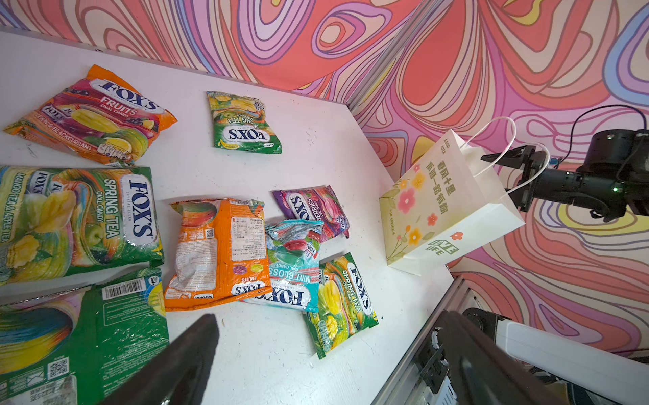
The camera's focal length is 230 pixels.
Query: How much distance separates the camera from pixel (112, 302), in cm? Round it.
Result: 24 centimeters
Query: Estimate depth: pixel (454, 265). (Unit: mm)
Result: 781 millimeters
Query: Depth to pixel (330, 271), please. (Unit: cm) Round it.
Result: 42 centimeters
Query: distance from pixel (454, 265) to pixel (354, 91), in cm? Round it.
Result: 72 centimeters
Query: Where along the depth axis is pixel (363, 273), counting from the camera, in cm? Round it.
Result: 51 centimeters
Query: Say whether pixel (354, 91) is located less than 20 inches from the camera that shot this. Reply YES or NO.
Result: NO
